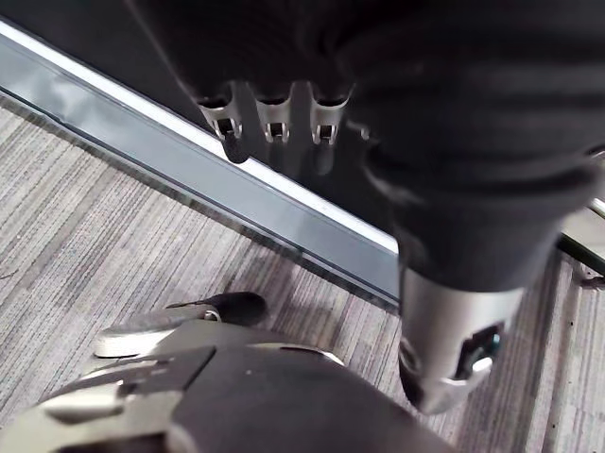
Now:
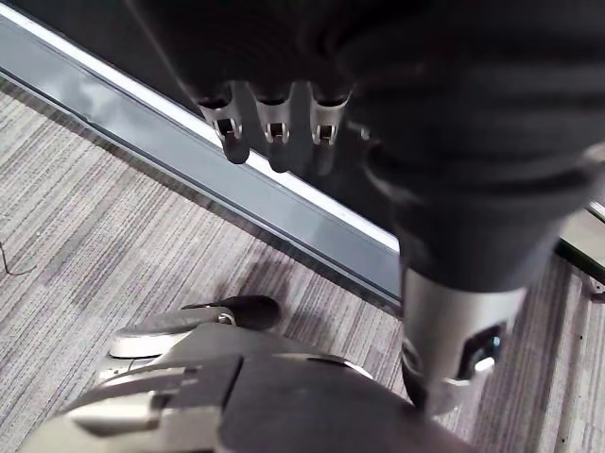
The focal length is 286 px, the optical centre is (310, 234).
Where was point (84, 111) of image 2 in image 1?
[56, 112]
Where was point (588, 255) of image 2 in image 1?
[577, 241]
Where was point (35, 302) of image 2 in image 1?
[18, 306]
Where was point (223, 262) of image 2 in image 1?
[208, 260]
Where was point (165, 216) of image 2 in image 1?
[147, 215]
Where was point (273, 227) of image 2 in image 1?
[257, 226]
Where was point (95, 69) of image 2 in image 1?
[69, 69]
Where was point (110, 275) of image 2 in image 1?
[92, 276]
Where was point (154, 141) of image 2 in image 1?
[129, 139]
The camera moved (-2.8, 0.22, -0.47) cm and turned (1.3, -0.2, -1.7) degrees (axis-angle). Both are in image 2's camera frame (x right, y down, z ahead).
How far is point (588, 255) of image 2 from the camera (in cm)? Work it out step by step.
Same point in image 1: (577, 241)
Lens distortion: small
Without the rotation = (577, 241) rotated by (-1.3, 0.2, 1.7) degrees = (579, 256)
Shift in x = 579 - 588 = -9 px, too small to triangulate
Depth ≈ 71.0 cm
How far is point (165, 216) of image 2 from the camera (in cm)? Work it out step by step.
Same point in image 1: (147, 215)
Lens distortion: small
Without the rotation = (147, 215) rotated by (-1.3, 0.2, 1.7) degrees = (149, 217)
Shift in x = 149 - 165 = -16 px
Pixels from centre = 149 - 310 = -161 px
Depth = (focal length · move right - pixels from centre · move ahead) / shift = (286 · (-2.8) - (-161) · (-0.47)) / (-16) = (-800.8 - 75.67) / (-16) = -876.47 / (-16) = 54.8 cm
